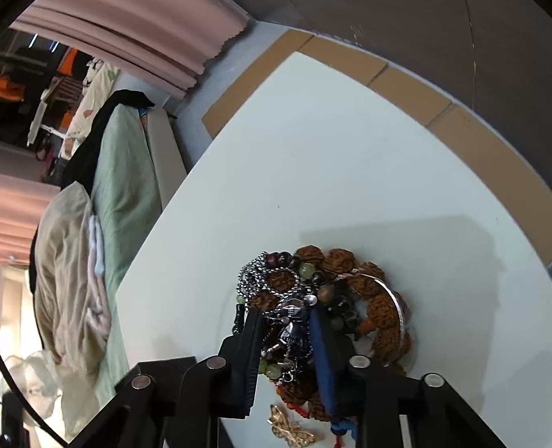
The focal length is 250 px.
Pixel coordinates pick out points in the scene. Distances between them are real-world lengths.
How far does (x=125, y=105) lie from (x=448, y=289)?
1373 mm

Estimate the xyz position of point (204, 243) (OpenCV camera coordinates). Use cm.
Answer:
(-6.5, 1.6, 21.9)

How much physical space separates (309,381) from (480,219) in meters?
0.12

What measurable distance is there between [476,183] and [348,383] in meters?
0.11

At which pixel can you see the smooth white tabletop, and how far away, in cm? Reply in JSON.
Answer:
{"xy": [361, 168], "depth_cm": 13.9}

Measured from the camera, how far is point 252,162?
20.0cm

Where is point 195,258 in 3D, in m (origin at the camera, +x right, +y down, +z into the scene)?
(-0.075, 0.031, 0.222)

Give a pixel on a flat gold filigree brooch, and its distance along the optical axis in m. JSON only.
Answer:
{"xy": [292, 431], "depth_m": 0.122}

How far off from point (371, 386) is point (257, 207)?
0.15m

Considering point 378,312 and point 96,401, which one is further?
point 96,401

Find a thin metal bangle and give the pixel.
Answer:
(393, 295)

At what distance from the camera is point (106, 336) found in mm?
366

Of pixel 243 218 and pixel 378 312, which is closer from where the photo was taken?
pixel 378 312

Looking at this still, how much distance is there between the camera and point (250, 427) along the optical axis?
145 mm

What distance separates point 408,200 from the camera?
4.64 inches

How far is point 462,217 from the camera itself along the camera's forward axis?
0.10 metres

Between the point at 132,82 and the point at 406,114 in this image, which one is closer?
the point at 406,114

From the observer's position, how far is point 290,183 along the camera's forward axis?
0.17 m

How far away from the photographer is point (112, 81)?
112.5 cm

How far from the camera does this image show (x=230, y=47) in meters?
1.31

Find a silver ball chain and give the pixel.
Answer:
(258, 271)
